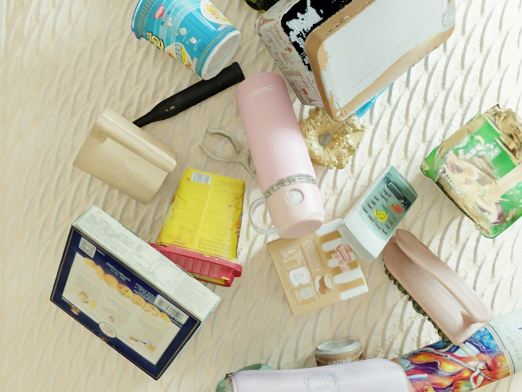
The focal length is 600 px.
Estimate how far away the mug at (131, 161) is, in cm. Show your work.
Opposite edges: (92, 127), (172, 171)
Actual size across the view ≈ 11.2 cm
Size in the image = √((172 - 92)² + (171 - 127)²) = 91 px
Depth = focal length × actual size / size in the image = 600 × 11.2 / 91 = 73.8 cm
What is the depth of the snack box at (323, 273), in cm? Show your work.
Opposite edges: (280, 284), (357, 257)
Actual size across the view ≈ 10.0 cm
Size in the image = √((357 - 280)² + (284 - 257)²) = 82 px
Depth = focal length × actual size / size in the image = 600 × 10.0 / 82 = 73.2 cm
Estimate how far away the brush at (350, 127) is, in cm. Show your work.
Opposite edges: (453, 27), (339, 168)
Actual size across the view ≈ 22.7 cm
Size in the image = √((453 - 339)² + (168 - 27)²) = 181 px
Depth = focal length × actual size / size in the image = 600 × 22.7 / 181 = 75.2 cm
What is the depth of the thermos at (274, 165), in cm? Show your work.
Opposite edges: (269, 72), (289, 239)
Actual size across the view ≈ 19.9 cm
Size in the image = √((289 - 269)² + (239 - 72)²) = 168 px
Depth = focal length × actual size / size in the image = 600 × 19.9 / 168 = 71.1 cm
